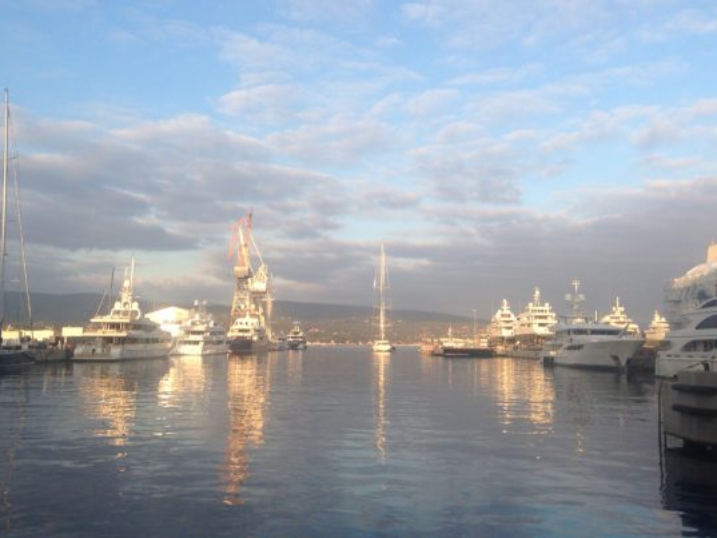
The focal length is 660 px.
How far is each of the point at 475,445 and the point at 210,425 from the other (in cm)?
1316

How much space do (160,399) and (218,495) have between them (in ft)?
94.8

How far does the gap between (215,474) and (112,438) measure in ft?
29.3

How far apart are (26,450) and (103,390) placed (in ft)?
94.7

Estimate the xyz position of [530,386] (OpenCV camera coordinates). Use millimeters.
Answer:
(16672, 11386, 63594)

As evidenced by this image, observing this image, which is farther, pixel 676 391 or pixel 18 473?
pixel 676 391

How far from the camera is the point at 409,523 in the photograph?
1589 centimetres

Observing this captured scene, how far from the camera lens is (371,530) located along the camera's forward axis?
15323mm

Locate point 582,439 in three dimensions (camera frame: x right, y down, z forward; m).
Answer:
(9.92, 7.56, 29.06)

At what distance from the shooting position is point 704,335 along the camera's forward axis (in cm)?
5188

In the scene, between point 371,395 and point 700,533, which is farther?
point 371,395

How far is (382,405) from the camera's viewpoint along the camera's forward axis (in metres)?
43.6

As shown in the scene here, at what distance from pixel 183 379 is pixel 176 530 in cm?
5390

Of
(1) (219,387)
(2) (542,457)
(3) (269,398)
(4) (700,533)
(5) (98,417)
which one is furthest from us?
(1) (219,387)

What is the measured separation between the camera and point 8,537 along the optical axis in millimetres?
14451

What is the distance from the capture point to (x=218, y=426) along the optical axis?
31734 millimetres

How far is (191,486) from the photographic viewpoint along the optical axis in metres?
19.2

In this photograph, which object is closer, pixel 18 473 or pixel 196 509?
pixel 196 509

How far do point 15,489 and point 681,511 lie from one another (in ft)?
60.1

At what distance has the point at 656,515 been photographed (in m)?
16.9

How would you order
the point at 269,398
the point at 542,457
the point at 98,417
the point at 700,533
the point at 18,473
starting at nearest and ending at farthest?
the point at 700,533, the point at 18,473, the point at 542,457, the point at 98,417, the point at 269,398

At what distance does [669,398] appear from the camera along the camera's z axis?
2630 cm

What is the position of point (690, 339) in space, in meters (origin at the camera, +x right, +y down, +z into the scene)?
(27.35, 5.83, 54.16)
